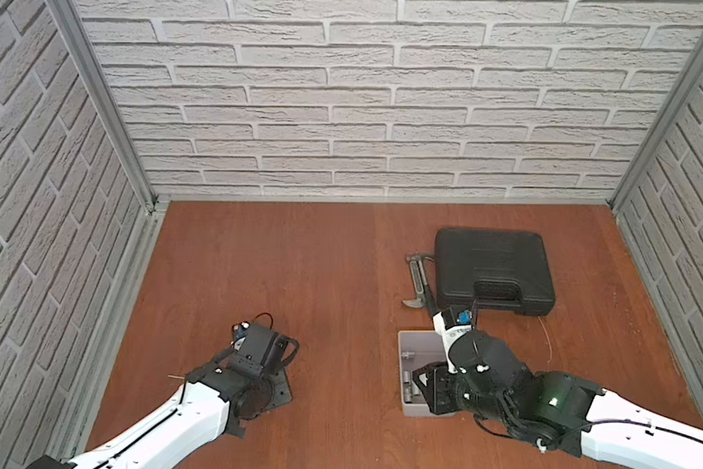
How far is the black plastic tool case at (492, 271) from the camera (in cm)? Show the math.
Actual span ≈ 24.1 cm
Opposite edges: (434, 267), (551, 275)
Span in the image = √((551 − 434)² + (275 − 267)²) = 117 px
Focal length ≈ 490 px
Distance from the camera = focal length × actual span ÷ span in the image = 490 × 24.1 ÷ 117 = 100.9 cm
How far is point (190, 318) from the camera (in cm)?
101.5
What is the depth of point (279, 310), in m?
1.03
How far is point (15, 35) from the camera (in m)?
0.78
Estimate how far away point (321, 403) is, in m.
0.91
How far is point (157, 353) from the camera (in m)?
0.97
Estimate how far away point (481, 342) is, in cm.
59.4
